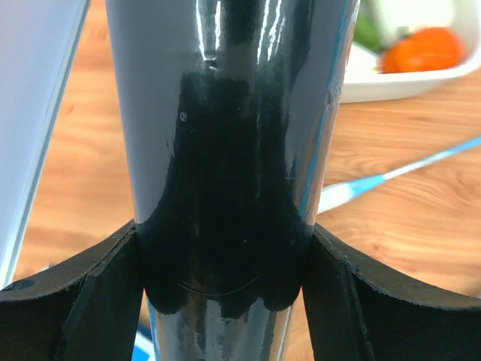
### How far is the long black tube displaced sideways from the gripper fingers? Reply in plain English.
About 0.2 cm right, I think.

